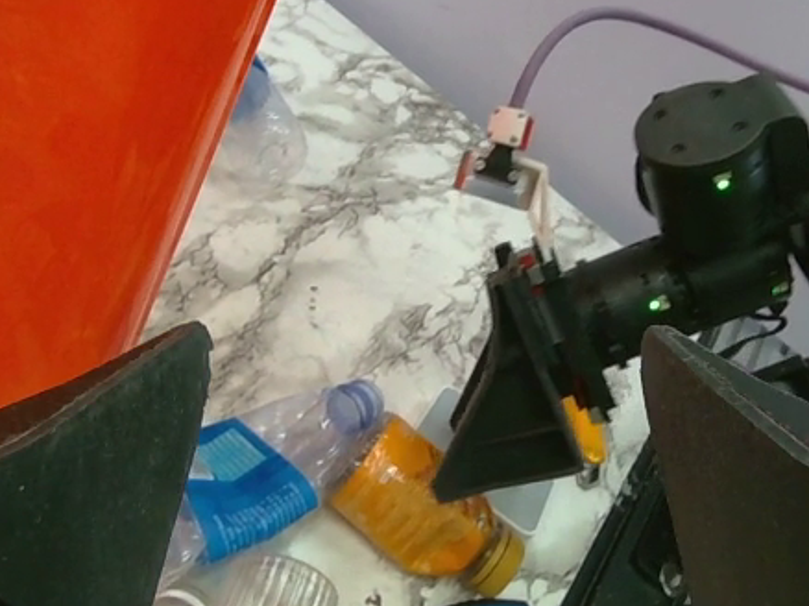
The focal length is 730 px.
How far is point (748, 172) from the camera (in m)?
0.308
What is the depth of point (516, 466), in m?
0.351
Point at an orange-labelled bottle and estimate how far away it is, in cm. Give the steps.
Pixel: (433, 538)
Edges: (363, 458), (504, 586)
Size in pixels = √((504 - 363)² + (586 - 458)²) = 190 px
Actual size ≈ 11.3 cm
Distance = focal length × actual size / size in pixels = 730 × 11.3 / 190 = 43.4 cm
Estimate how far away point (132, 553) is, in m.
0.113
